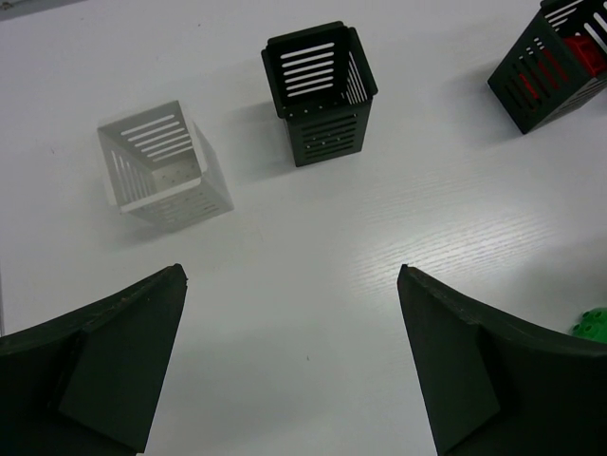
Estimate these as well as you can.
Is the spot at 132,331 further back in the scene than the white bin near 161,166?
no
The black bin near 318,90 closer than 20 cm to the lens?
no
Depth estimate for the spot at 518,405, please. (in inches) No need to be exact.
approx. 3 in
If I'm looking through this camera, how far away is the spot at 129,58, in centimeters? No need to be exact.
approx. 45 cm
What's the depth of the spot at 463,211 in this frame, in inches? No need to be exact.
approx. 15 in
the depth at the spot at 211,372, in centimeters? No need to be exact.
approx. 37 cm
